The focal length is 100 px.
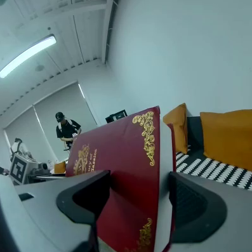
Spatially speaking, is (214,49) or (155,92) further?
(155,92)

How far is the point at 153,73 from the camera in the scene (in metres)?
1.150

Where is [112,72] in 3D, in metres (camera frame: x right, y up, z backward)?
(-0.434, 1.597, -2.669)

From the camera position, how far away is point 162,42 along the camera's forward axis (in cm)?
74.6

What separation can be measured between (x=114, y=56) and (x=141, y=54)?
3.828 ft

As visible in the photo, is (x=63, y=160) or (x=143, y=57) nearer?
(x=143, y=57)

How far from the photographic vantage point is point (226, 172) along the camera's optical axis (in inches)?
14.55

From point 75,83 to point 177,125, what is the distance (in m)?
3.052

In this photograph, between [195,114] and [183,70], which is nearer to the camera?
[183,70]

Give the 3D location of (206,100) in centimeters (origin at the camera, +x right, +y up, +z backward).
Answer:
(68.4, 22.5, -64.3)

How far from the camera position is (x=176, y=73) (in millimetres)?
805

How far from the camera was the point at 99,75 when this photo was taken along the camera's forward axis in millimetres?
2710

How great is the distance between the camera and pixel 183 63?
2.213ft

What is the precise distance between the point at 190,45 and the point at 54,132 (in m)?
3.588

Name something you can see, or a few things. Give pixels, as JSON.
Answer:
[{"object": "book", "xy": [122, 180]}]

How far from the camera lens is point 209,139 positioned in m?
0.536

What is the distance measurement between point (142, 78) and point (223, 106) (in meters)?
1.213

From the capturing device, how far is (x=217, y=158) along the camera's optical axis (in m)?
0.494
